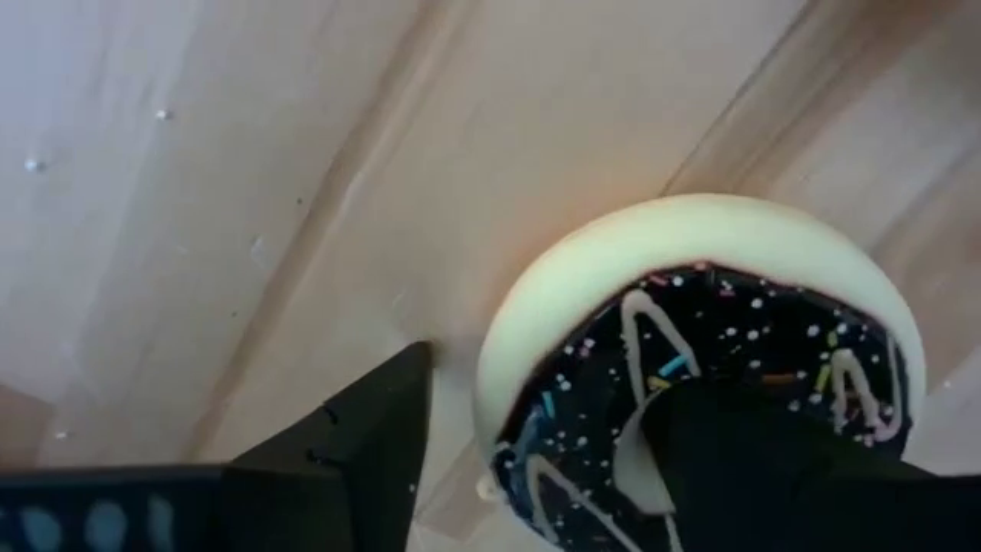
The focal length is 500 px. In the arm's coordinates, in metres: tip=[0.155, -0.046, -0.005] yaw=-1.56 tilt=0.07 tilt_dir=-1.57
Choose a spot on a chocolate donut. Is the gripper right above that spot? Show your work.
Chocolate donut: pixel (698, 361)
Where the gripper would land: (540, 368)
Error right in the picture: about 0.022 m
Error up in the picture: about 0.015 m
Picture right, in the arm's axes = (cos(yaw), sin(yaw)) = (cos(-1.56), sin(-1.56)) = (0.011, -1.000)
Picture up, in the arm's axes = (-sin(yaw), cos(yaw)) = (1.000, 0.011)
Move = error right * picture right + error up * picture up = 0.022 * (0.011, -1.000) + 0.015 * (1.000, 0.011) = (0.015, -0.022) m
Target = tip + move = (0.155, -0.046) + (0.015, -0.022) = (0.170, -0.068) m
Length of the move = sqrt(0.015^2 + (-0.022)^2) = 0.027 m
Lined up (within 0.02 m)? 0.027 >= 0.02, so no
